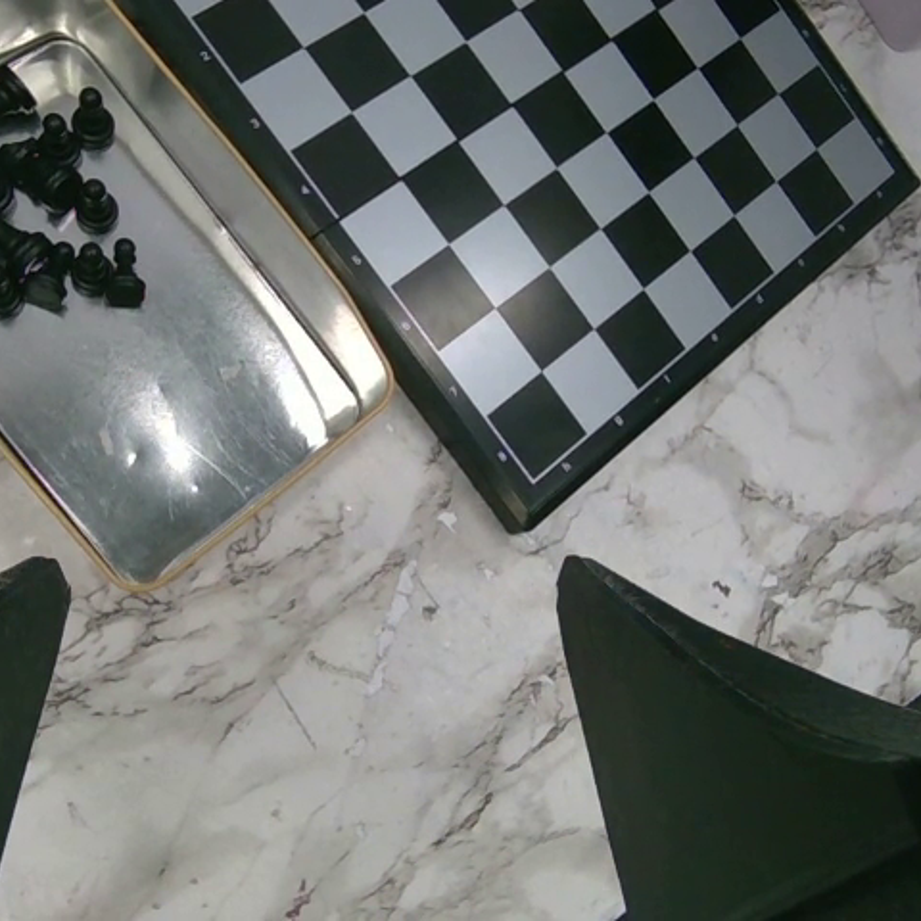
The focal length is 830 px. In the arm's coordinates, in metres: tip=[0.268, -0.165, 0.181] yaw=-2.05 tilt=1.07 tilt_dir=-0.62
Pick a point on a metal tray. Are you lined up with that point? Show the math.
Metal tray: pixel (164, 407)
Going straight down, the gripper lands at: (214, 600)
Offset right in the picture ≈ -0.021 m
Offset up in the picture ≈ 0.070 m
Picture right, in the arm's axes = (cos(yaw), sin(yaw)) = (cos(-2.05), sin(-2.05)) = (-0.461, -0.887)
Picture up, in the arm's axes = (-sin(yaw), cos(yaw)) = (0.887, -0.461)
Move = offset right × picture right + offset up × picture up = -0.021 × (-0.461, -0.887) + 0.070 × (0.887, -0.461) = (0.072, -0.014) m
Goal = tip + move = (0.268, -0.165) + (0.072, -0.014) = (0.340, -0.179) m
Distance to move = √(0.072² + (-0.014)²) = 0.073 m
Lined up (within 0.02 m)? 0.073 ≥ 0.02, so no
